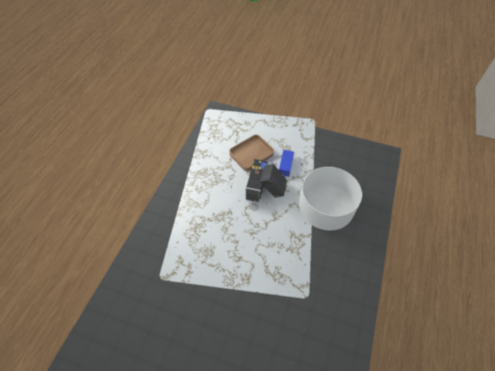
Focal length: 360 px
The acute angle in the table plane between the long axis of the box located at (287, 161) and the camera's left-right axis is 77°.
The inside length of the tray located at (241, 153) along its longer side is 10.4 centimetres.
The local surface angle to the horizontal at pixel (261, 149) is 0°.
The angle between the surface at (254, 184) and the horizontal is 0°.
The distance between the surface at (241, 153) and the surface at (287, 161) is 13.9 centimetres.
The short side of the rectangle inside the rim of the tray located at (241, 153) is 8.4 centimetres.
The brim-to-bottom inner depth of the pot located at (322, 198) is 7.1 centimetres.
